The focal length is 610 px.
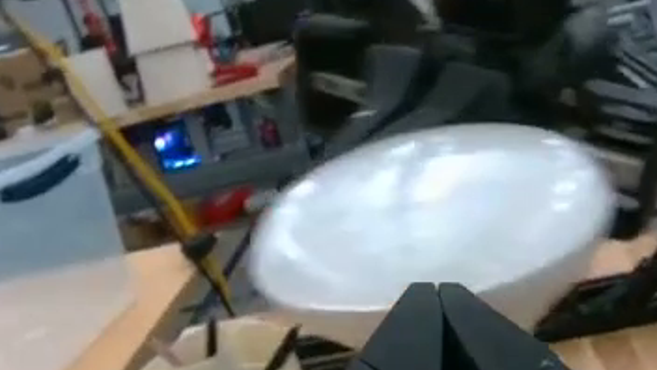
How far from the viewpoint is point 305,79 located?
0.319m

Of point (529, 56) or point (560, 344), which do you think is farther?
point (560, 344)

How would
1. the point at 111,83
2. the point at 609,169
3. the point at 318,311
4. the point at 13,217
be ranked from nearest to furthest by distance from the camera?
the point at 318,311 < the point at 609,169 < the point at 13,217 < the point at 111,83

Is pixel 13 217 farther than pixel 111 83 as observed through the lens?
No

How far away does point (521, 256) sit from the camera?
12.4 centimetres

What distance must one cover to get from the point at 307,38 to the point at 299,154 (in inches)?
70.41

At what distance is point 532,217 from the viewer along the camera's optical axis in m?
0.134

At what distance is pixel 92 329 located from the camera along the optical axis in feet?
2.796

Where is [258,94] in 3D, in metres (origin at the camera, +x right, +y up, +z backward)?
(-0.231, 0.305, -2.092)

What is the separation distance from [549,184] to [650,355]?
1.505 ft

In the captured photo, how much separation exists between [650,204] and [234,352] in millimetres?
383

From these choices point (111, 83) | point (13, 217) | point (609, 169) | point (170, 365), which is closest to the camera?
point (609, 169)

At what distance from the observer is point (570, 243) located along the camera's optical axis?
12.4 cm

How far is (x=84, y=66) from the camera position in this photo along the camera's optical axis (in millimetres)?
2043

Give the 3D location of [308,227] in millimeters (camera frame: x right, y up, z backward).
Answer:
(-5, -11, -155)

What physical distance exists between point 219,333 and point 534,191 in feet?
1.373

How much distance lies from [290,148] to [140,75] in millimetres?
544

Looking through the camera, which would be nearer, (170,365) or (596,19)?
(596,19)

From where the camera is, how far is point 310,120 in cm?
32.6

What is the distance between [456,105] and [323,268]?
119mm

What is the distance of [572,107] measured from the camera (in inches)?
9.64

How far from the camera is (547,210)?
13.4 centimetres

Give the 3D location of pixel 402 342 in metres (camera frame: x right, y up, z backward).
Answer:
(0.010, -0.020, -0.077)
